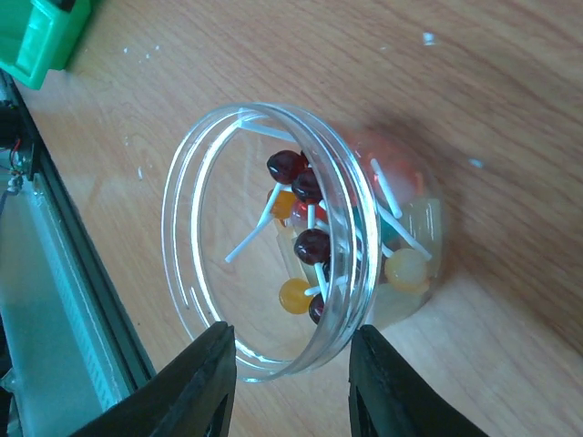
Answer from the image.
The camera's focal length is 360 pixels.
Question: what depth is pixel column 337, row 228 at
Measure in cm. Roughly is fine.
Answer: ~11 cm

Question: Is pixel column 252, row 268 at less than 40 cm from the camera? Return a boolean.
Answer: True

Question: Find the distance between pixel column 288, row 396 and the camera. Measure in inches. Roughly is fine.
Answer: ~7 in

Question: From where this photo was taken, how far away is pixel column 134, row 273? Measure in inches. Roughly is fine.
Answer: ~12 in

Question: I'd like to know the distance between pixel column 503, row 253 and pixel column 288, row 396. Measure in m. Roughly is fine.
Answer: ~0.12 m

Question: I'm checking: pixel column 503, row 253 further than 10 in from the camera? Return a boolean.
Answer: False

